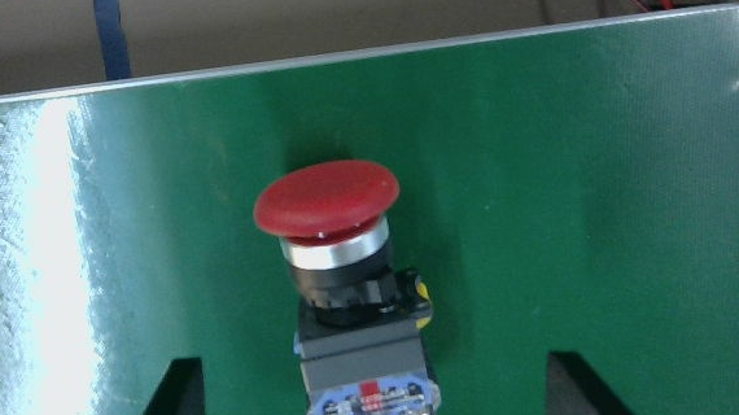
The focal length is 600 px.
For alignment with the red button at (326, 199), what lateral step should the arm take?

left: 12 millimetres

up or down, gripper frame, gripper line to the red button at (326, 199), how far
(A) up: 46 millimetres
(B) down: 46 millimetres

(A)

